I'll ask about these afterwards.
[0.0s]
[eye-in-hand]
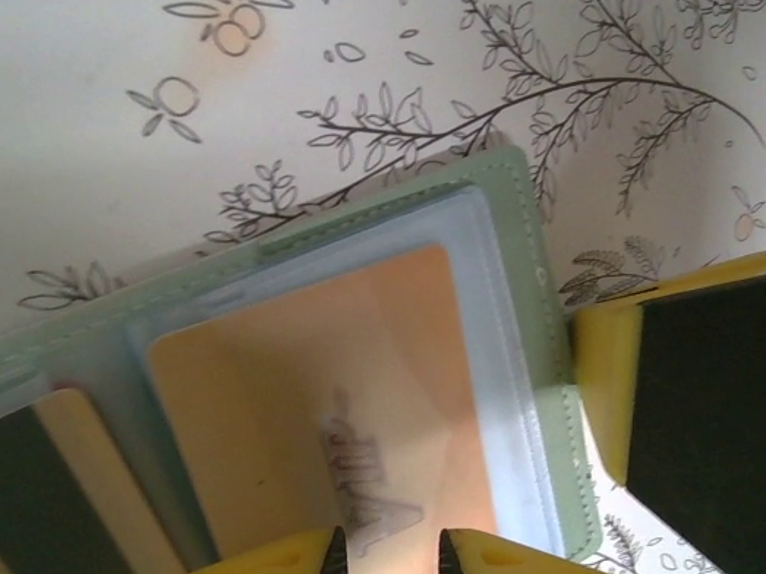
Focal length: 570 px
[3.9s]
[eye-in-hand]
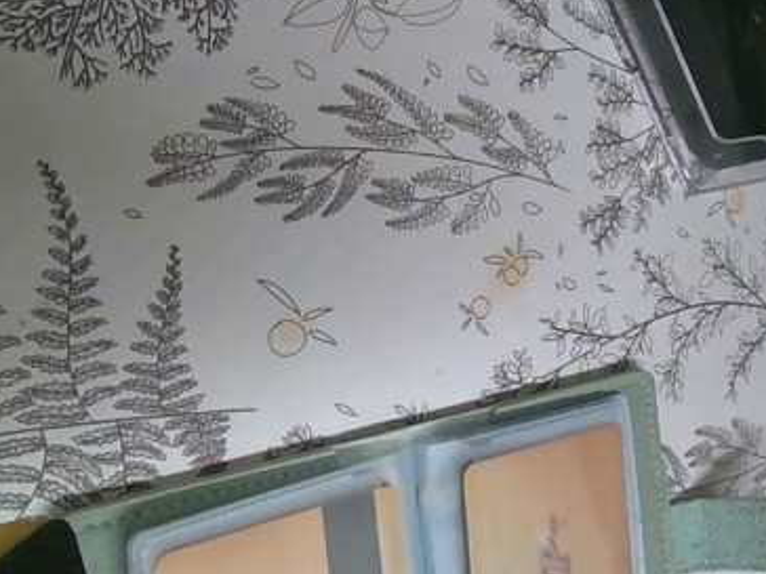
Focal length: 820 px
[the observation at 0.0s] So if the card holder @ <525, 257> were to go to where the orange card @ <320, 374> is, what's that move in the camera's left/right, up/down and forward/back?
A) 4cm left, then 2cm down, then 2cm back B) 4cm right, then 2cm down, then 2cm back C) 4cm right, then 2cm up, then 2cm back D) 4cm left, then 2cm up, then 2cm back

A

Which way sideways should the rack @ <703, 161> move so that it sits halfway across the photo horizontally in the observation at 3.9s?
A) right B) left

B

